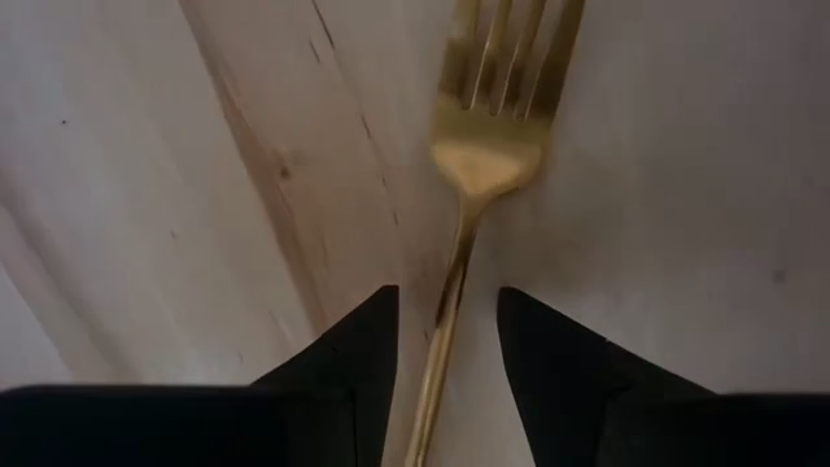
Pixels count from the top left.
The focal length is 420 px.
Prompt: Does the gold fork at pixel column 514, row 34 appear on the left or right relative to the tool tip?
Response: Right

